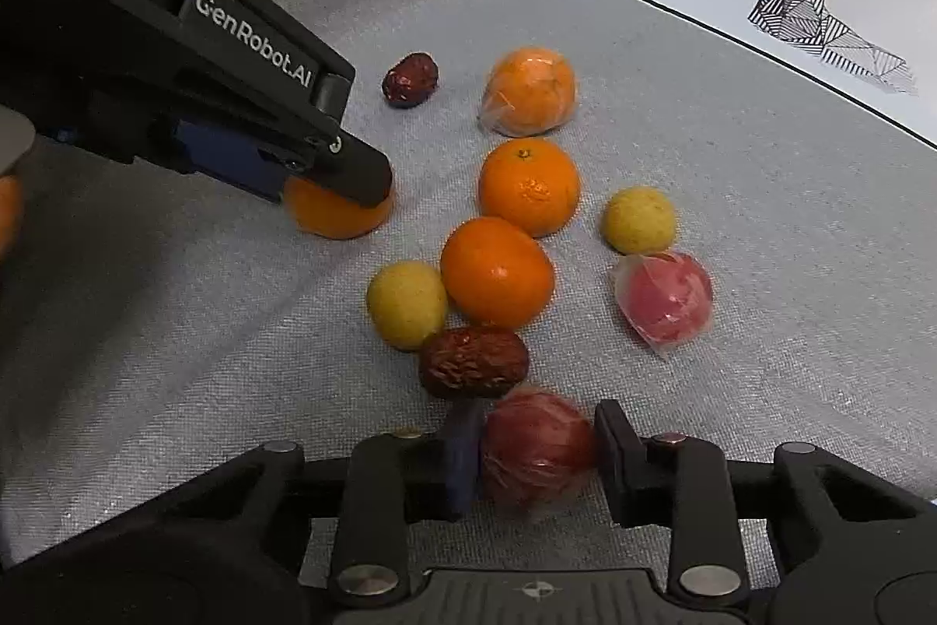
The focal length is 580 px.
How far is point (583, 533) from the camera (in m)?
0.15
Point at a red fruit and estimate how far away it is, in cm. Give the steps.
Location: (663, 292)
Edge pixels: (645, 255), (689, 339)
Span in pixels = √((689 − 645)² + (339 − 255)²) = 95 px
True span ≈ 3.0 cm
Depth = focal length × true span ÷ span in pixels = 580 × 3.0 ÷ 95 = 18.3 cm
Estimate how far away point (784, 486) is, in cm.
8.2
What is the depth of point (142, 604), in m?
0.04
